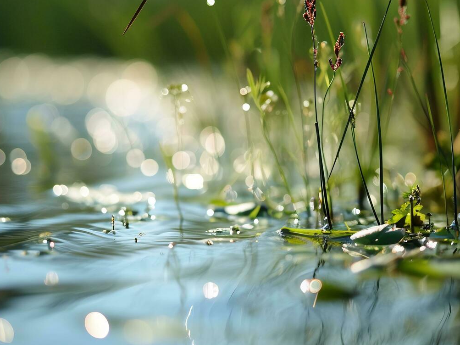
> How far from the camera would you say the wet leaf at column 379, row 235 is, in inches? Format: JSON
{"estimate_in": 31.8}
> What's the distance to the green leaf on water at column 316, row 233 from the camera position, in inches? Format: JSON
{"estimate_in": 33.4}
> How far does the camera sit from the seed head at column 309, row 3, in inches? Format: JSON
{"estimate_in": 31.7}
> Is the spot at pixel column 380, row 277 out past 60 inches from the camera? Format: JSON
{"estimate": false}
> camera distance: the spot at pixel column 429, row 59 less than the spot at pixel column 382, row 245? Format: JSON
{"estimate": false}
> distance from camera to the spot at pixel column 385, row 234, in inches? Format: JSON
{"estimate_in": 31.7}
